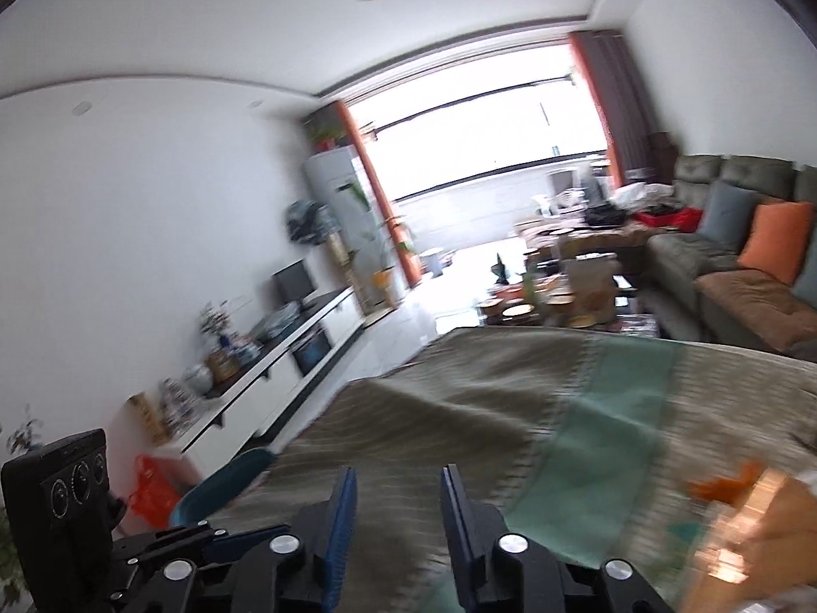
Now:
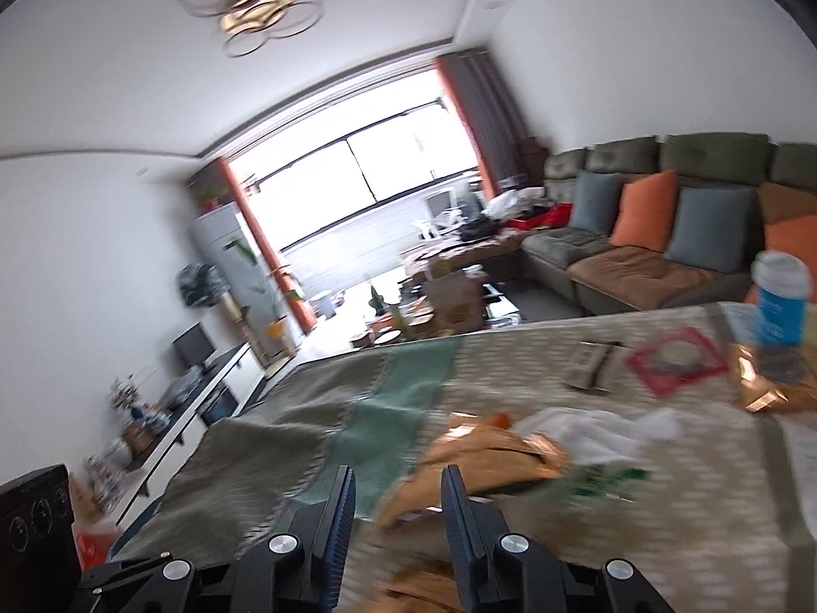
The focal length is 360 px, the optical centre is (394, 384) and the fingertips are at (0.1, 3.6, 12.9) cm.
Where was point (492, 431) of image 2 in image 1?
out of view
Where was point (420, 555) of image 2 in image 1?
out of view
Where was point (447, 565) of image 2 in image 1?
out of view
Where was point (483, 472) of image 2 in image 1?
out of view
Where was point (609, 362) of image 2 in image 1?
out of view
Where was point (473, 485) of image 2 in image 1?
[811, 573]
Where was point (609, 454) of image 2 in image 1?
out of view
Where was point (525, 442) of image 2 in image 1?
out of view
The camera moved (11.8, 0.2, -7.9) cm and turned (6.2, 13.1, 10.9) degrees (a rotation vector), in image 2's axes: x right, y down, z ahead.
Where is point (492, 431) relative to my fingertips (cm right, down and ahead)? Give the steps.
In image 1: out of view, so can't triangulate
Depth ≈ 17.4 cm
Right of the camera ≈ 4.9 cm
Down from the camera ≈ 2.3 cm
From the fingertips = (right, down, depth) - fingertips = (4.9, 2.3, 17.4) - (0.1, 3.6, 12.9) = (4.8, -1.3, 4.5) cm
Between the fingers? no
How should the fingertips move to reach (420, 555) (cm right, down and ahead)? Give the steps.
In image 1: out of view, so can't triangulate
Depth ≈ 16.0 cm
Right of the camera ≈ 1.3 cm
Down from the camera ≈ 8.3 cm
From the fingertips = (right, down, depth) - fingertips = (1.3, 8.3, 16.0) - (0.1, 3.6, 12.9) = (1.2, 4.7, 3.1) cm
Between the fingers? no
